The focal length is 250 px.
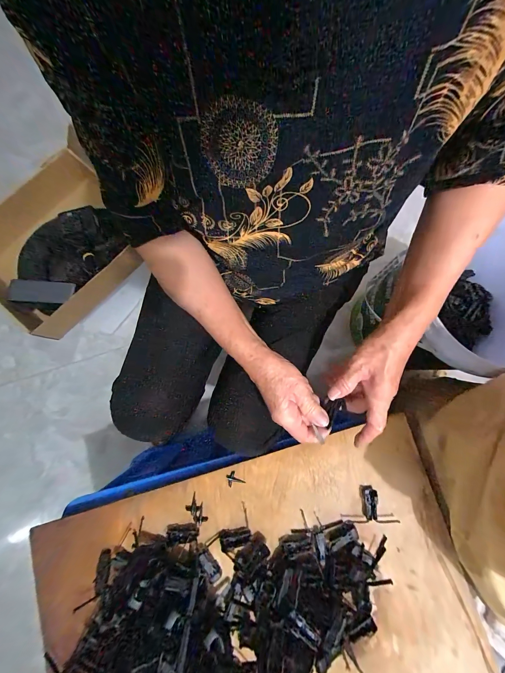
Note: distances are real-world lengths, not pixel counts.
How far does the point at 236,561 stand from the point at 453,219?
54.7 cm

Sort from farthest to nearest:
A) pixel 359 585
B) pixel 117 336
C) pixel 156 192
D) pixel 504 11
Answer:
pixel 117 336, pixel 359 585, pixel 156 192, pixel 504 11

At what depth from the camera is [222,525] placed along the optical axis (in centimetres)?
40.5

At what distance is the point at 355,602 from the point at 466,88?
583mm

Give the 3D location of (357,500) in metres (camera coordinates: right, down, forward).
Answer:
(0.171, 0.268, 0.412)

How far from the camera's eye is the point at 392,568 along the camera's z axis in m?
0.40

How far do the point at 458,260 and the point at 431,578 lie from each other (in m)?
0.48

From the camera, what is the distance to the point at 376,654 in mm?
378

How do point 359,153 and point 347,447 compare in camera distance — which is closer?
point 359,153

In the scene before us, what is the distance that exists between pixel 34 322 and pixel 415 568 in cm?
80.5

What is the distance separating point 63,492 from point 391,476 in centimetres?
88.7

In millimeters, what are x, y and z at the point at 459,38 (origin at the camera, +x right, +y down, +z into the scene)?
(121, -175, 148)

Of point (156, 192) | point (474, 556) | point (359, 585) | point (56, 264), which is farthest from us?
point (56, 264)

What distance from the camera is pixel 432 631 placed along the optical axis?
1.259ft

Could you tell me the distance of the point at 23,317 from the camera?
1.593 ft

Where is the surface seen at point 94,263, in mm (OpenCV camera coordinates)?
(-347, -161, 556)

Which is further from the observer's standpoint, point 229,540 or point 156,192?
point 229,540

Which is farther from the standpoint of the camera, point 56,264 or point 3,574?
point 3,574

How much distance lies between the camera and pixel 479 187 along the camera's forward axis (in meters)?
0.27

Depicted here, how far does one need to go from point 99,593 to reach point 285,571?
0.28 m

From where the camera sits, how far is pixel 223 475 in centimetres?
42.0

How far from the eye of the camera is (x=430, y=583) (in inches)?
15.64

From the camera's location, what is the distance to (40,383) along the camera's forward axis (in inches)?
30.02
